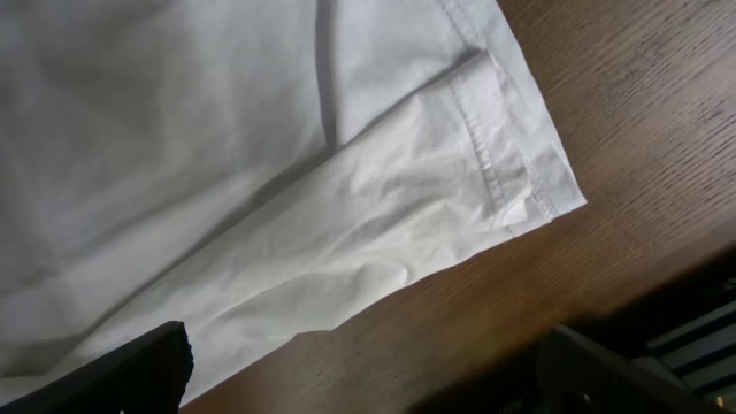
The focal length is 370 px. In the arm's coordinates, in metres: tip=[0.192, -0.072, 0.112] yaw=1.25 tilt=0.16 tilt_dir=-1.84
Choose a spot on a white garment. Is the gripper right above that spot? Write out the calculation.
White garment: pixel (215, 217)
Where the gripper would land: (401, 175)
Gap right in the picture ≈ -0.117 m
Gap up in the picture ≈ -0.037 m
Picture right, in the arm's axes = (cos(yaw), sin(yaw)) = (cos(1.25), sin(1.25)) = (0.315, 0.949)
Picture up, in the arm's axes = (-sin(yaw), cos(yaw)) = (-0.949, 0.315)
Move = gap right · picture right + gap up · picture up = -0.117 · (0.315, 0.949) + (-0.037) · (-0.949, 0.315) = (-0.002, -0.123) m
Goal = tip + move = (0.192, -0.072) + (-0.002, -0.123) = (0.190, -0.195) m
Length of the move = √((-0.002)² + (-0.123)²) = 0.123 m
Lined up (within 0.02 m)? 0.123 ≥ 0.02, so no
